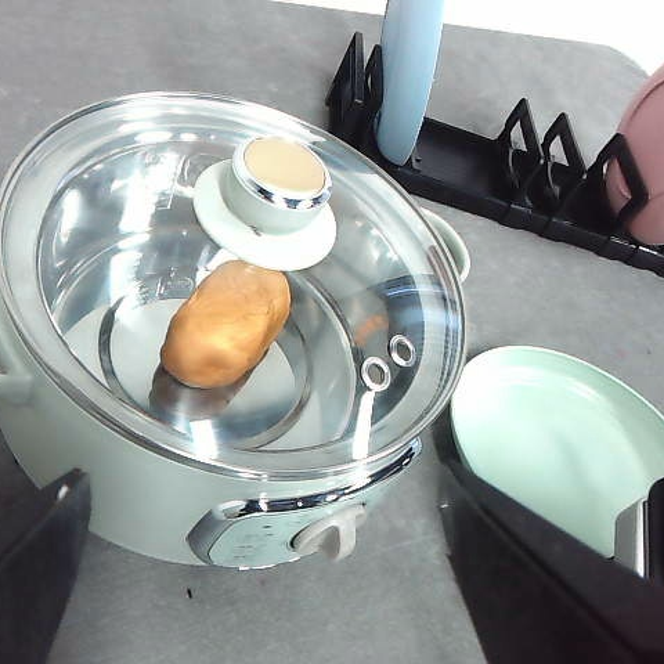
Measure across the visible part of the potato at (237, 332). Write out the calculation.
Physical size: about 5.3 cm
Opposite edges: (191, 296), (264, 353)
Apparent size = sqrt((264 - 191)^2 + (353 - 296)^2) = 93 px
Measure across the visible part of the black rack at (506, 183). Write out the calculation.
Physical size: about 11.0 cm
Opposite edges: (495, 219), (533, 122)
Apparent size = sqrt((533 - 495)^2 + (219 - 122)^2) = 104 px
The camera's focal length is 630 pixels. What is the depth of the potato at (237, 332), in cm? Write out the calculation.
Depth = focal length * physical size / apparent size = 630 * 5.3 / 93 = 35.9 cm
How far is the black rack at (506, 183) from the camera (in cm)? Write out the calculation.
Depth = focal length * physical size / apparent size = 630 * 11.0 / 104 = 66.6 cm
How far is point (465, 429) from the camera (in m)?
0.471
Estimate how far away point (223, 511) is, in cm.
27.0
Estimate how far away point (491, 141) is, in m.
0.701
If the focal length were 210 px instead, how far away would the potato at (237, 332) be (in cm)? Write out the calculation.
Depth = focal length * physical size / apparent size = 210 * 5.3 / 93 = 12.0 cm
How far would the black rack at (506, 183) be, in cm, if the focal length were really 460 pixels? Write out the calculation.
Depth = focal length * physical size / apparent size = 460 * 11.0 / 104 = 48.7 cm
